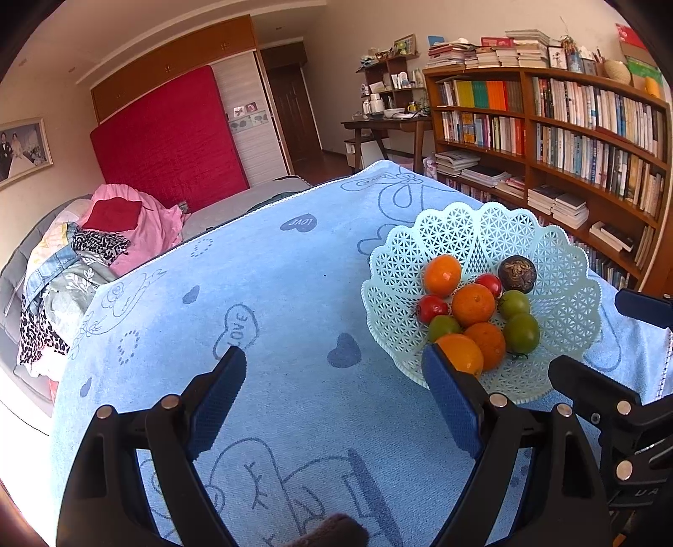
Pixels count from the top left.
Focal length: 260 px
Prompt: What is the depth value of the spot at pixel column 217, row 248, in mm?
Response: Close to 446 mm.

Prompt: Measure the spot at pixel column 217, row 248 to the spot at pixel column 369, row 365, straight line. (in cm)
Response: My estimate is 36.4 cm.

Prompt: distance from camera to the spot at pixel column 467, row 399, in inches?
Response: 2.8 in.

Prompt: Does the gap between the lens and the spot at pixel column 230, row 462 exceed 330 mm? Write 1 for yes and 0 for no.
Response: 0

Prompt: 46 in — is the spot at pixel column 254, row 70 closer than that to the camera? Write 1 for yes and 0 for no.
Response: 0

